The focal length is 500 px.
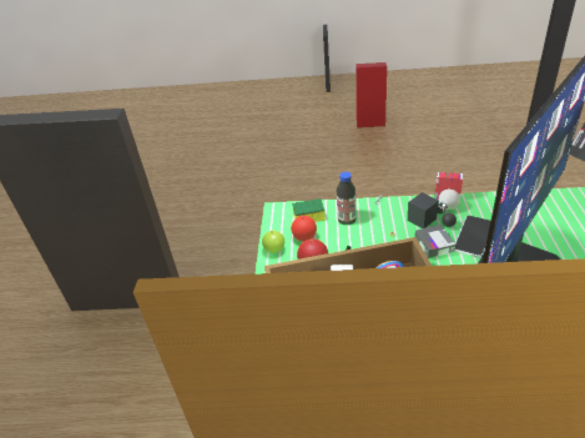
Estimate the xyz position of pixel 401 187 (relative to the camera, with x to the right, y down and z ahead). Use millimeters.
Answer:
(635, -181, 2907)

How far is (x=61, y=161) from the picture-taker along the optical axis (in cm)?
186.9

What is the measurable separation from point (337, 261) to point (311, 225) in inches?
6.18

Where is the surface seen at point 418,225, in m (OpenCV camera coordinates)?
(0.349, 0.018, 1.373)

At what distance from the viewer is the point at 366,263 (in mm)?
1242

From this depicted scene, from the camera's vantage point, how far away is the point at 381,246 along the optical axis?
1.217 meters

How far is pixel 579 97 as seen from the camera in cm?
107.6

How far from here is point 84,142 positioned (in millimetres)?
1816

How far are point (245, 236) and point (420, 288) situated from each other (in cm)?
218.8

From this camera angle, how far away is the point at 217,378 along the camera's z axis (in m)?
0.652

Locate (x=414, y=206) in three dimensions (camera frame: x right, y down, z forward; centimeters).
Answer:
(33.3, -3.3, 134.9)

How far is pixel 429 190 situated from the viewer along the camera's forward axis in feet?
9.391

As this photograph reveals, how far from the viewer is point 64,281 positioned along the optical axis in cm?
225.9

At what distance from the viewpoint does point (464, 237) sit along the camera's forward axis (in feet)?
4.302
